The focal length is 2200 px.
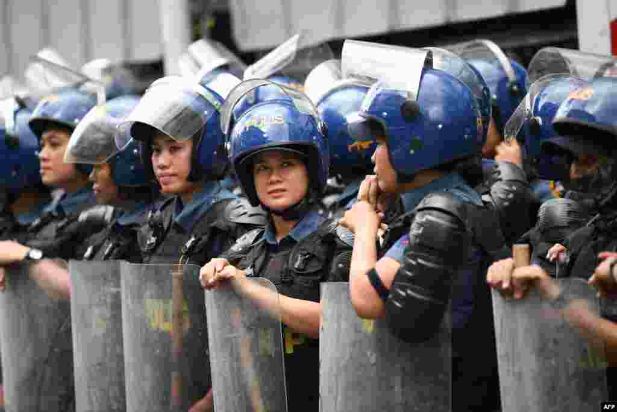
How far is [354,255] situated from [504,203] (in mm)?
2949

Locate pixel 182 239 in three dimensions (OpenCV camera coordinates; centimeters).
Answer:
(-61, 16, 1063)

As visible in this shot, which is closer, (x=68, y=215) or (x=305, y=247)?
(x=305, y=247)

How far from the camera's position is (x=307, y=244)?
346 inches

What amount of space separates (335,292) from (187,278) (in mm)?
1406

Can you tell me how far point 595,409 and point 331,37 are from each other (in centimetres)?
1327

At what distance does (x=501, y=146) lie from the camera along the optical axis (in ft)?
36.6

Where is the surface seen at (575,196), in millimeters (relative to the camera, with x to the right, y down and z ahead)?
(1114, -38, 9172)

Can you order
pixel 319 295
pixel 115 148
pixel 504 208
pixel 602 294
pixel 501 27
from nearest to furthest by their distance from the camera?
pixel 602 294
pixel 319 295
pixel 504 208
pixel 115 148
pixel 501 27

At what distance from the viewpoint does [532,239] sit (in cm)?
896

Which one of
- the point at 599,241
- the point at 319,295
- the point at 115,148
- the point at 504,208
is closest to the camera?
the point at 599,241

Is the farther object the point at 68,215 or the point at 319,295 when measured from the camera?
the point at 68,215

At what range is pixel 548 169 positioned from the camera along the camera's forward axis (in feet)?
28.7

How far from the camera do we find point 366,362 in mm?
6918

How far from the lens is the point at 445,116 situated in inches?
299

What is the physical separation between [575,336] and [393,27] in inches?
492

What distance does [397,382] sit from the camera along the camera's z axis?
6.82 meters

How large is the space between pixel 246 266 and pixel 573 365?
3.21m

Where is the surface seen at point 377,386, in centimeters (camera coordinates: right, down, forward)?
(22, 56, 687)

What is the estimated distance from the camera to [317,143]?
9125 millimetres

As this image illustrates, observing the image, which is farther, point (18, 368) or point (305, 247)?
point (18, 368)

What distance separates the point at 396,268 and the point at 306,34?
876 cm

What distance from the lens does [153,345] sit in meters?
8.69
